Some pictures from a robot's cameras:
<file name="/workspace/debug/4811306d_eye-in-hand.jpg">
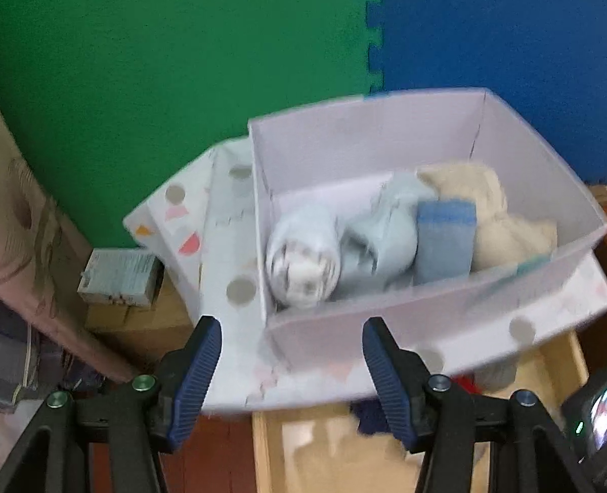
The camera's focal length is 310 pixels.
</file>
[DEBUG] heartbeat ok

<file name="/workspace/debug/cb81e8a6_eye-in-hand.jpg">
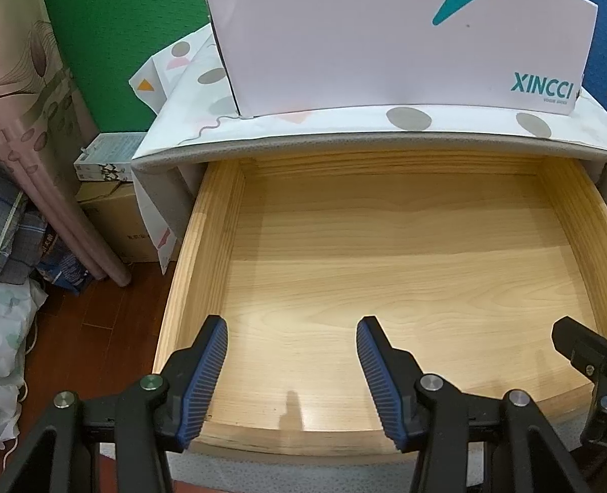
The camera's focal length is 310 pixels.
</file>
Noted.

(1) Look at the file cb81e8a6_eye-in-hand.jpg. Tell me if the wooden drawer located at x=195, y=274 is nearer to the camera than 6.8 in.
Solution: nope
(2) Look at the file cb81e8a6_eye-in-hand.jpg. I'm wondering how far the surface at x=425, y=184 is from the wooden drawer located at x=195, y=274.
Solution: The segment joining the wooden drawer located at x=195, y=274 and the surface at x=425, y=184 has a length of 10.4 in.
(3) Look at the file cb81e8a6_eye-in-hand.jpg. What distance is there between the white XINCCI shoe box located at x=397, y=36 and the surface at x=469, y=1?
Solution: The actual distance between the white XINCCI shoe box located at x=397, y=36 and the surface at x=469, y=1 is close to 2.3 in.
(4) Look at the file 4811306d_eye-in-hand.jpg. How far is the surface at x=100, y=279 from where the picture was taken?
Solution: In camera coordinates, the surface at x=100, y=279 has a depth of 22.5 in.
